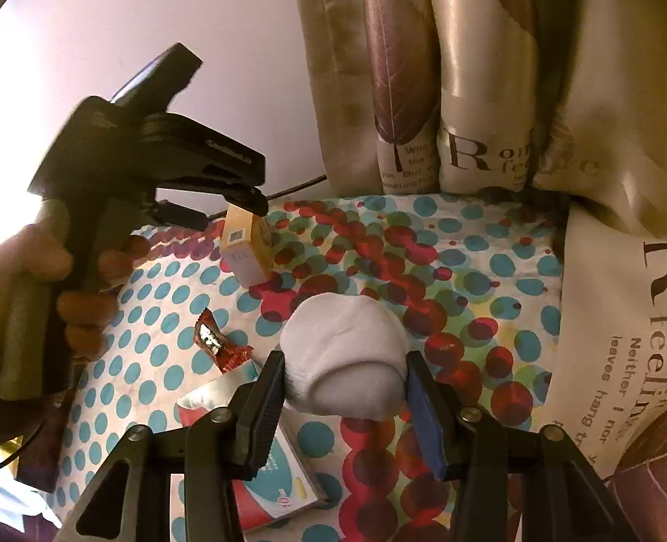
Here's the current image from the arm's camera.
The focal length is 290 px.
Prompt: Compare the surface at (93,283) with the surface at (191,325): which one is closer to the camera?
(a) the surface at (191,325) (b) the surface at (93,283)
Response: b

Prompt: Which of these is closer to the viewer: the surface at (238,90) or the surface at (385,373)?
(a) the surface at (385,373) (b) the surface at (238,90)
Response: a

Prompt: Which is farther away in this picture, the surface at (249,489) or the surface at (323,184)?
(a) the surface at (249,489) (b) the surface at (323,184)
Response: b

